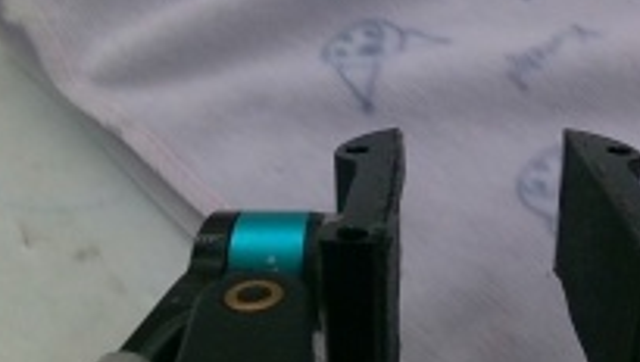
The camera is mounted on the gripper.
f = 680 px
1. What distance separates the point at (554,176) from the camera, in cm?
14.4 cm
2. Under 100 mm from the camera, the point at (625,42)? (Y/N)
N
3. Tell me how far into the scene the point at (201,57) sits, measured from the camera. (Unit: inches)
6.8 in
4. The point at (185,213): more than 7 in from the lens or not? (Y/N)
N
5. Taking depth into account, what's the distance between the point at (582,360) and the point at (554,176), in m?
0.040 m
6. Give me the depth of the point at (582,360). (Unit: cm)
12.5 cm
